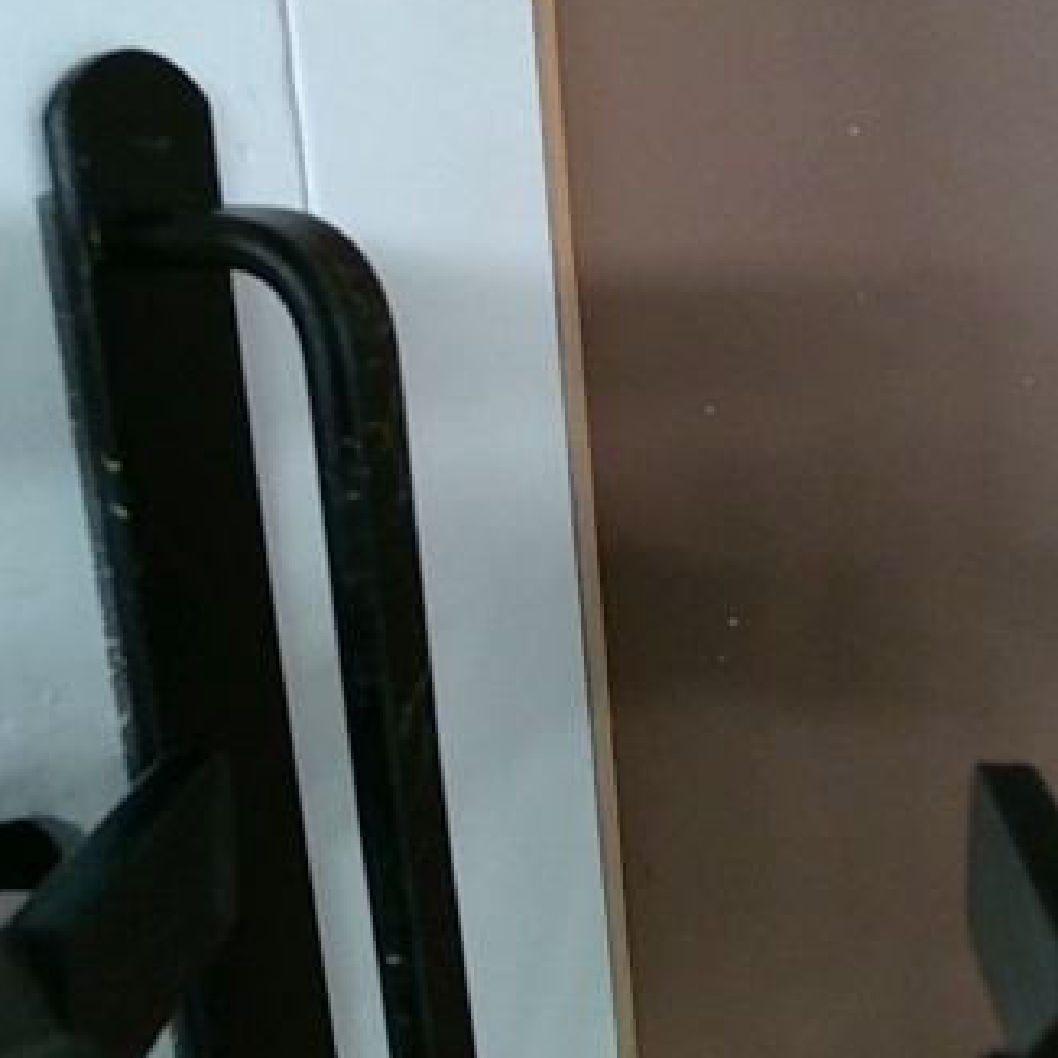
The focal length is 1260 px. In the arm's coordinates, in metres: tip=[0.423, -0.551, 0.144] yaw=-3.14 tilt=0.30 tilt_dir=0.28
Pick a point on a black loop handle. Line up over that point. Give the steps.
Black loop handle: at (374, 540)
Where the gripper would land: (819, 505)
Error right in the picture ≈ -0.028 m
Error up in the picture ≈ 0.040 m, ignoring height (the point only appears below the landing spot because of the viewpoint)
Picture right, in the arm's axes = (cos(yaw), sin(yaw)) = (cos(-3.14), sin(-3.14)) = (-1.000, -0.002)
Picture up, in the arm's axes = (-sin(yaw), cos(yaw)) = (0.002, -1.000)
Move = error right × picture right + error up × picture up = -0.028 × (-1.000, -0.002) + 0.040 × (0.002, -1.000) = (0.028, -0.040) m
Target = tip + move = (0.423, -0.551) + (0.028, -0.040) = (0.451, -0.591) m
Distance to move = √(0.028² + (-0.040)²) = 0.049 m
Lined up already (within 0.02 m)? 0.049 ≥ 0.02, so no
